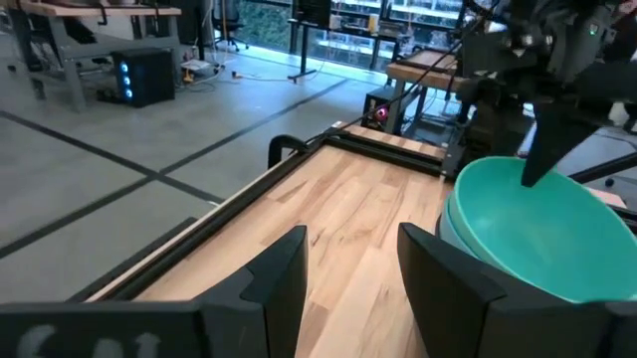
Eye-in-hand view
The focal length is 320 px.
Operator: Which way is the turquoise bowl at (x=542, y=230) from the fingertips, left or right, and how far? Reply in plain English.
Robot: The arm's lateral step to align the jaws with the turquoise bowl at (x=542, y=230) is 20.3 cm to the right.
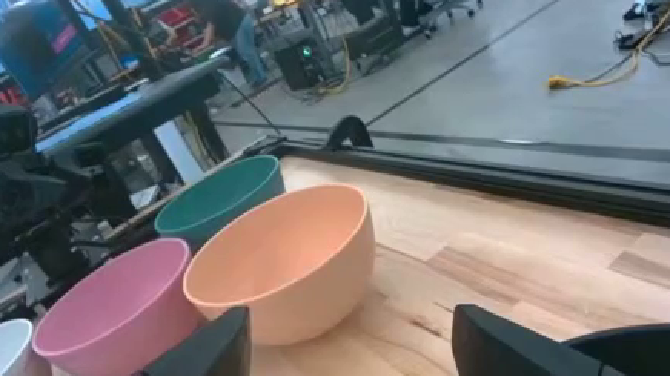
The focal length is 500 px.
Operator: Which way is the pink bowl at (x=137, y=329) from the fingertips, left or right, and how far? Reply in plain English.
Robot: The arm's lateral step to align the jaws with the pink bowl at (x=137, y=329) is 13.6 cm to the left.
